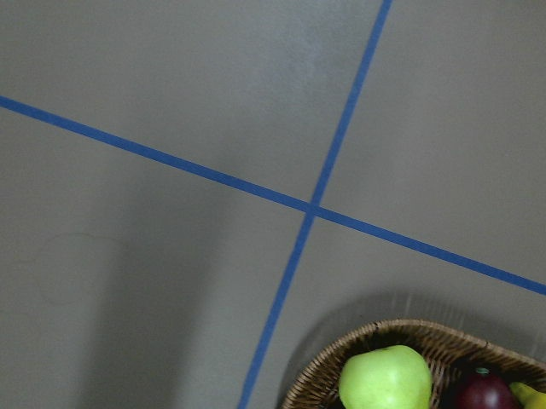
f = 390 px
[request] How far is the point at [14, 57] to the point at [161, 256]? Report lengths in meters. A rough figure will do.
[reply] ~0.23 meters
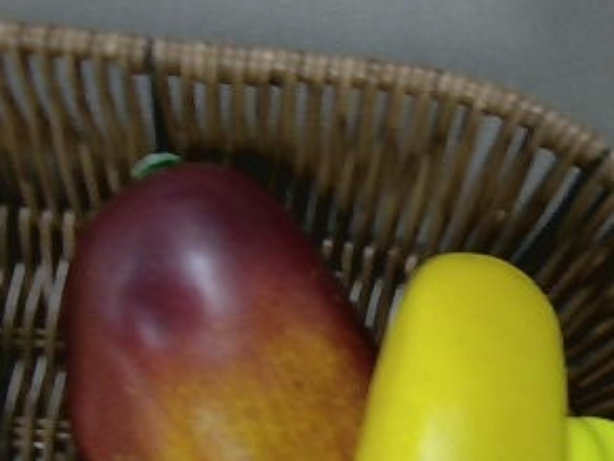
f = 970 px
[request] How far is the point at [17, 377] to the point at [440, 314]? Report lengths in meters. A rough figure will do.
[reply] ~0.13 meters
